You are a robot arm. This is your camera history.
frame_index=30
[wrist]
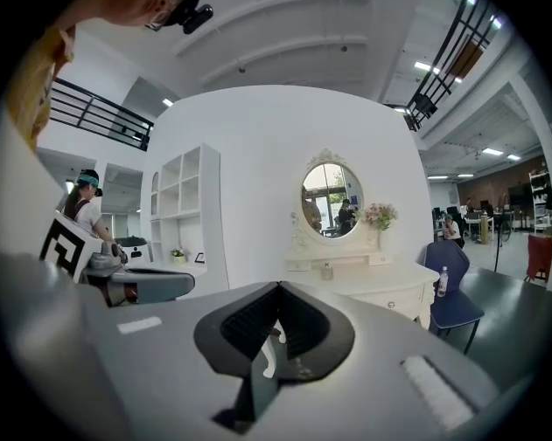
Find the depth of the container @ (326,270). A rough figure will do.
0.66 metres
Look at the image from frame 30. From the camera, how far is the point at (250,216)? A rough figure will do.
1.10 metres
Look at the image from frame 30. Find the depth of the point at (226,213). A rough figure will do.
1.20 metres
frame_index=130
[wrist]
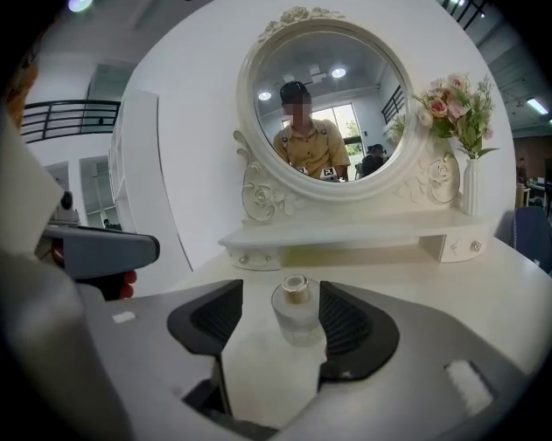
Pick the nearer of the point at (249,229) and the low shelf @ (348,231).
the low shelf @ (348,231)
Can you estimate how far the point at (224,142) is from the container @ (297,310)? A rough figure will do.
0.51 metres
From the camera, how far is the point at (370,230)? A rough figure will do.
0.23 metres
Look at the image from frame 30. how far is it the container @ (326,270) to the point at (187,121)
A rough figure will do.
2.52 metres
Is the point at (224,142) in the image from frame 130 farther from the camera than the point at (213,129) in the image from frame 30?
no
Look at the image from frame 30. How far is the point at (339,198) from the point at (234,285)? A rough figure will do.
1.18 metres
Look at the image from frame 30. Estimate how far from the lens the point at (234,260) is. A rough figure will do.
1.15 metres
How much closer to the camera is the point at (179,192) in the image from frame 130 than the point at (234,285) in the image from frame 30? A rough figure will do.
0.52 metres
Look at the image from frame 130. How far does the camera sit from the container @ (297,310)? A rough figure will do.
0.14 metres
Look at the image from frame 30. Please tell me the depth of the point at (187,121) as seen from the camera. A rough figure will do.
1.48 metres
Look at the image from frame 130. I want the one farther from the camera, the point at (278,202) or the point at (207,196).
the point at (207,196)
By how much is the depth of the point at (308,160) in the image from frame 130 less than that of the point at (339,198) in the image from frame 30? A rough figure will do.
0.56 metres
